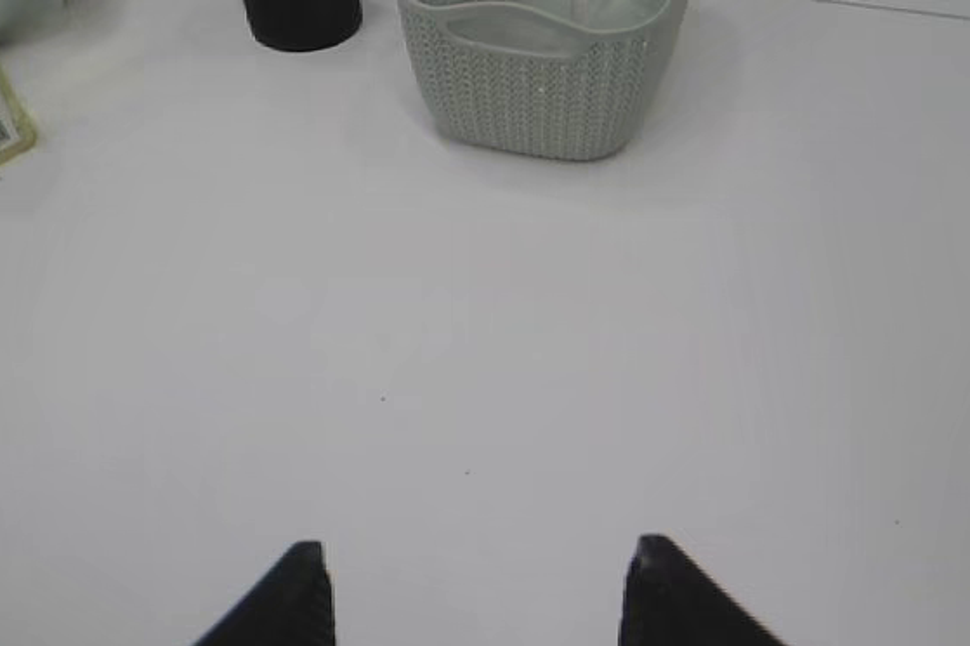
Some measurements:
How much more must the gripper move forward for its fingers to be level with the basket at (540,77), in cm? Answer: 37.8 cm
The basket, relative to the gripper: left side or right side? Answer: right
